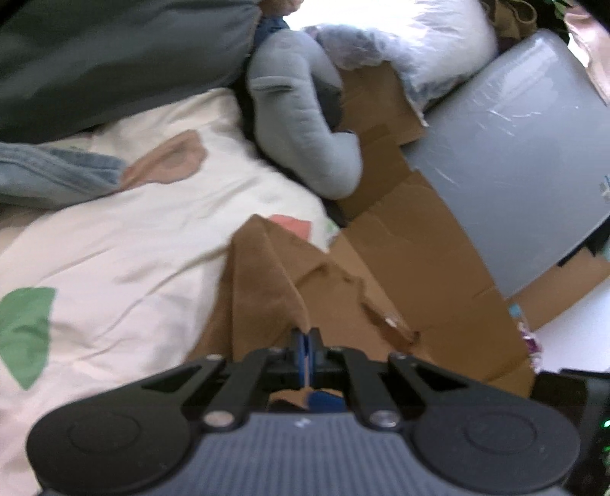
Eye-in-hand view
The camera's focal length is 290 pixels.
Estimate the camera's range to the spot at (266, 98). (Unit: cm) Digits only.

29.1

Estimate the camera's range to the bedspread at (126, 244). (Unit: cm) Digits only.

20.0

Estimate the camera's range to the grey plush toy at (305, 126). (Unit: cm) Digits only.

30.7

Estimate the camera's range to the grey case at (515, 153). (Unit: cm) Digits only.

41.5

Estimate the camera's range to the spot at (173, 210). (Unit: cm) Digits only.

24.5

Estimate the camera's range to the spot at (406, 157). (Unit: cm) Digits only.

53.1

